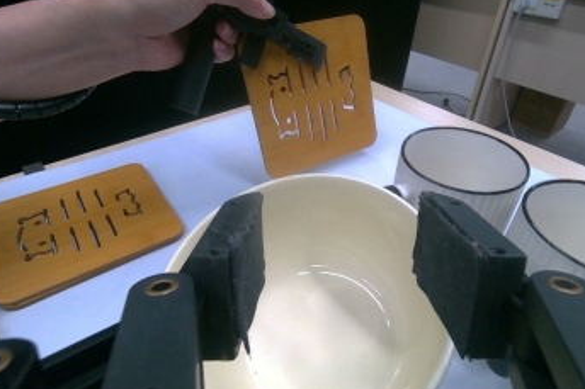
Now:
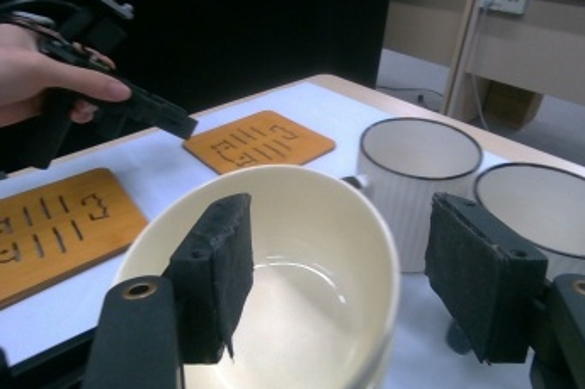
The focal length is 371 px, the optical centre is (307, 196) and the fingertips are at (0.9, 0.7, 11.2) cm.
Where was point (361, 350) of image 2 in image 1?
[406, 369]
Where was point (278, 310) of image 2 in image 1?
[316, 320]
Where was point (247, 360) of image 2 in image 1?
[285, 371]
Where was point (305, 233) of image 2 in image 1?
[349, 244]
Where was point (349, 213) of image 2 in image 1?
[389, 222]
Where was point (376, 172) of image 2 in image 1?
[419, 183]
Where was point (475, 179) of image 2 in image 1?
[523, 195]
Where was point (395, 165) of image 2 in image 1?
[439, 177]
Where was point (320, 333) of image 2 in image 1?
[360, 347]
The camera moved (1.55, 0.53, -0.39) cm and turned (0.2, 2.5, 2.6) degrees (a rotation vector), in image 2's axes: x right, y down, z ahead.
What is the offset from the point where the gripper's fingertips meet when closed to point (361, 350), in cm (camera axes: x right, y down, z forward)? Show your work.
Same point in image 1: (406, 369)
Lens distortion: small
Without the rotation = (406, 369) rotated by (-0.2, -2.5, -2.6) degrees = (397, 364)
Disparity in x = 397 - 361 = 36 px
Pixels from centre = 397 - 307 = 90 px
Depth = (focal length * move right - pixels from centre * move ahead) / disparity = (371 * 1.55 - 90 * (-0.39)) / 36 = (575.05 - (-35.1)) / 36 = 610.15 / 36 = 16.9 cm
Right of the camera = (x - centre x) * depth / focal length = (361 - 307) * 16.9 / 371 = 2.5 cm
Down from the camera = (y - centre y) * depth / focal length = (350 - 196) * 16.9 / 371 = 7.0 cm
From the fingertips = (right, down, depth) - fingertips = (2.5, 7.0, 16.9) - (0.9, 0.7, 11.2) = (1.6, 6.3, 5.7) cm
Would the fingertips close on that exact spot? no
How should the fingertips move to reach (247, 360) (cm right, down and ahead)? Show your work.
Same point in image 1: (285, 371)
Lens distortion: small
Without the rotation = (285, 371) rotated by (-0.2, -2.5, -2.6) degrees = (277, 374)
Disparity in x = 277 - 247 = 30 px
Pixels from centre = 277 - 307 = -30 px
Depth = (focal length * move right - pixels from centre * move ahead) / disparity = (371 * 1.55 - (-30) * (-0.39)) / 30 = (575.05 - 11.7) / 30 = 563.35 / 30 = 18.8 cm
Right of the camera = (x - centre x) * depth / focal length = (247 - 307) * 18.8 / 371 = -3.0 cm
Down from the camera = (y - centre y) * depth / focal length = (360 - 196) * 18.8 / 371 = 8.3 cm
From the fingertips = (right, down, depth) - fingertips = (-3.0, 8.3, 18.8) - (0.9, 0.7, 11.2) = (-3.9, 7.6, 7.6) cm
Would the fingertips close on that exact spot? no
